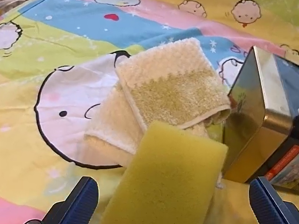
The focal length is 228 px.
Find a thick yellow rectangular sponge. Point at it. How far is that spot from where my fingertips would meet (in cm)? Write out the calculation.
Where the fingertips would meet: at (173, 177), depth ≈ 13.1 cm
Thick yellow rectangular sponge: at (165, 189), depth ≈ 14.3 cm
Forward = object depth − fingertip depth = 14.3 − 13.1 = 1.2 cm
Right of the fingertips ≈ -0.5 cm
Down from the fingertips ≈ 1.2 cm
Total distance = √(forward² + right² + down²) = √(1.2² + (-0.5)² + 1.2²) = 1.8 cm
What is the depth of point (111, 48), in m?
0.283
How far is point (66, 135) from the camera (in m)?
0.186
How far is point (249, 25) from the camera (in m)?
0.501
